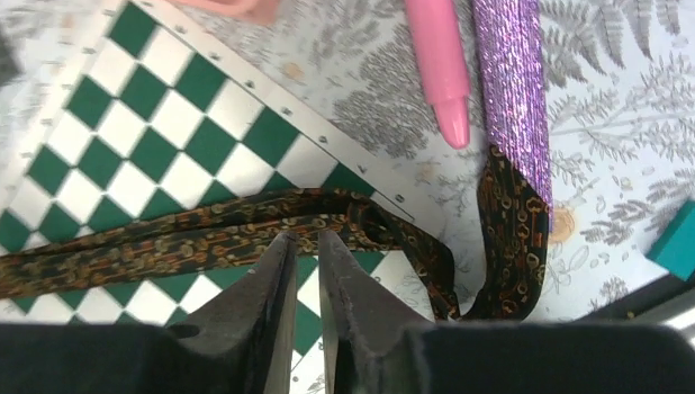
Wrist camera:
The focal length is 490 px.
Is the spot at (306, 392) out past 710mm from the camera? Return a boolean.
False

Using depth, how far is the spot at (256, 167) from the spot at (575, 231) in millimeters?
247mm

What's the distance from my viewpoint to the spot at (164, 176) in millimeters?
401mm

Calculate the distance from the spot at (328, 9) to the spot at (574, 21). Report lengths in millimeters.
177mm

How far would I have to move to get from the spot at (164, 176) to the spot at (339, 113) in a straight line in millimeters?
157mm

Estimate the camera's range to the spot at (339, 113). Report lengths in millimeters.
379mm

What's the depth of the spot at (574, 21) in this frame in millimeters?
353mm

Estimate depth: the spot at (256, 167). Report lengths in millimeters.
391mm

